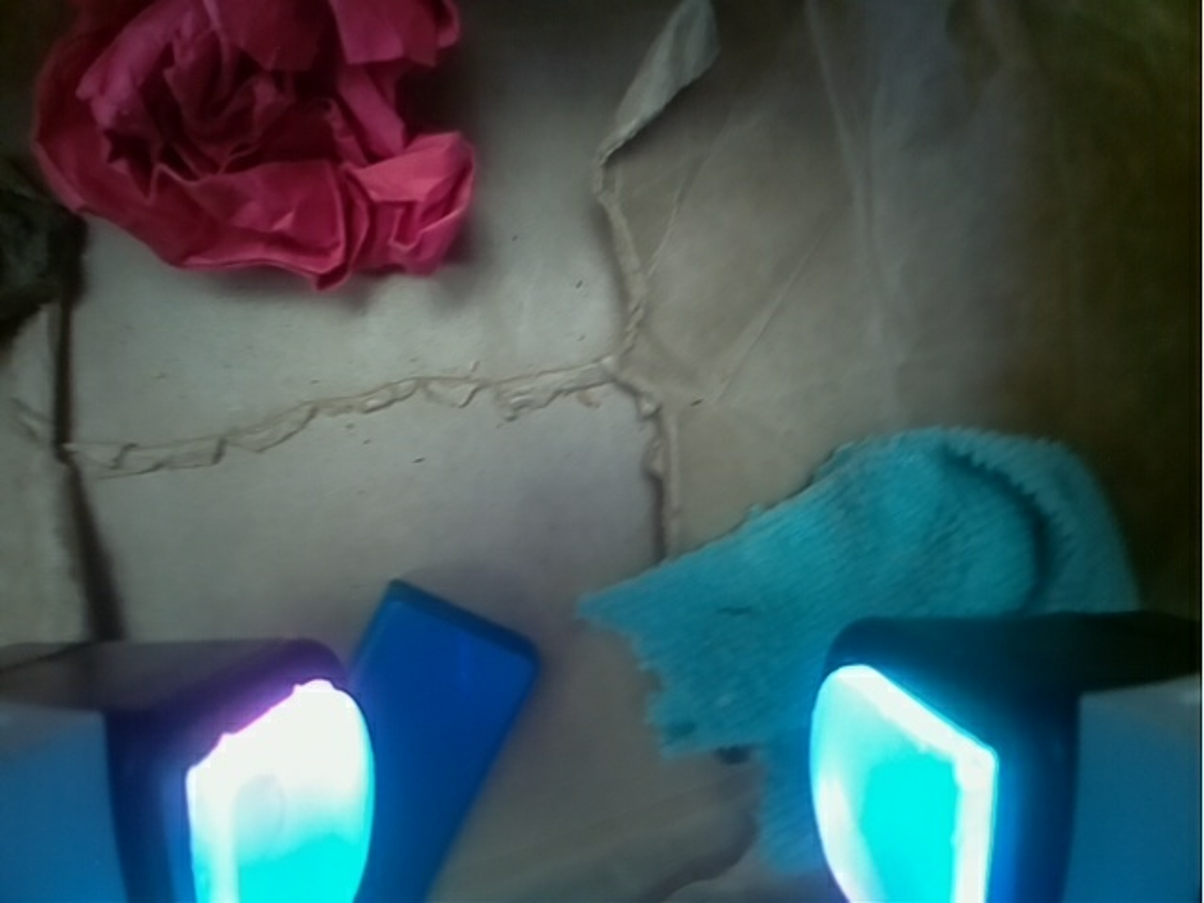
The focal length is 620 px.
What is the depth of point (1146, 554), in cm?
10.4
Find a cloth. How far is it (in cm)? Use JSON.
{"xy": [887, 546], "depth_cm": 10.9}
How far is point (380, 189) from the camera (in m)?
0.089
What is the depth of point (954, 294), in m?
0.123
